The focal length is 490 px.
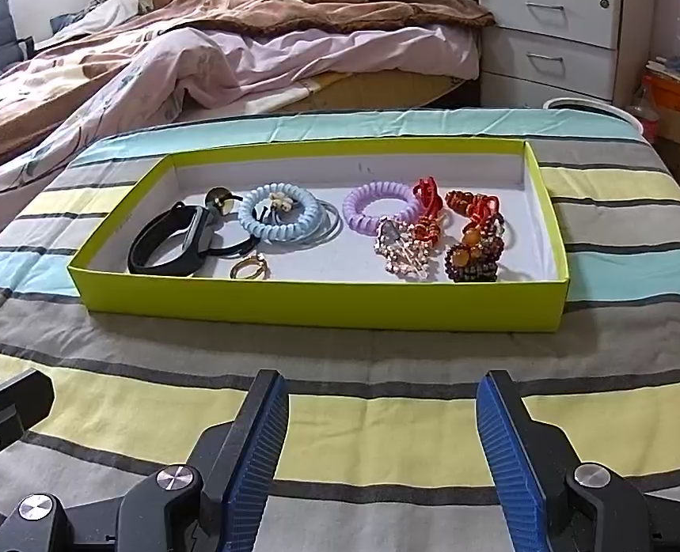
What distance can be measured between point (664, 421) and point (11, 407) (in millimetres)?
255

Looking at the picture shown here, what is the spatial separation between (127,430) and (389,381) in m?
0.129

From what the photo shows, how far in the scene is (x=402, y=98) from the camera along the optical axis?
1.114 metres

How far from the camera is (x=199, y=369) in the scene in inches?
9.37

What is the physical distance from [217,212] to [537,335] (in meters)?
0.222

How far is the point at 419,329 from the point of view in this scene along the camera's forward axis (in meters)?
0.237

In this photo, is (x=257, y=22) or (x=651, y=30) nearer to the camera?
(x=257, y=22)

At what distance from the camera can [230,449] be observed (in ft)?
0.292

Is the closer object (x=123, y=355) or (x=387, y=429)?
(x=387, y=429)

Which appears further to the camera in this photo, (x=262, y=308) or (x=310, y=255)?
(x=310, y=255)

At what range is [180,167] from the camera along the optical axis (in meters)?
0.378

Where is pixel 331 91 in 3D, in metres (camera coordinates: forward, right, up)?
(0.979, -0.023, 0.389)

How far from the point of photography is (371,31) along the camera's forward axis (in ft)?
3.366

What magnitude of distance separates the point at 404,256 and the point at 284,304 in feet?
0.253

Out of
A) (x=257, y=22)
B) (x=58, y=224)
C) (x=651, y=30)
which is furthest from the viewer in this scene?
(x=651, y=30)

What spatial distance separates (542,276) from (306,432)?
0.498ft

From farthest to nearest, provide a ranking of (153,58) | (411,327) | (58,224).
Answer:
1. (153,58)
2. (58,224)
3. (411,327)

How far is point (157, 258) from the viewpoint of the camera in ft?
1.024

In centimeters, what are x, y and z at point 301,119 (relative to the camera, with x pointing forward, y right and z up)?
(45.4, -3.9, 15.1)

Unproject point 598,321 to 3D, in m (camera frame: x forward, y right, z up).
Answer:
(0.222, 0.131, -0.024)

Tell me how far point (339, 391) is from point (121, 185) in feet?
1.034

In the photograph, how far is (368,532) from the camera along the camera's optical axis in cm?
16.4

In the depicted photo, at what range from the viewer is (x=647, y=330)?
21.1 centimetres
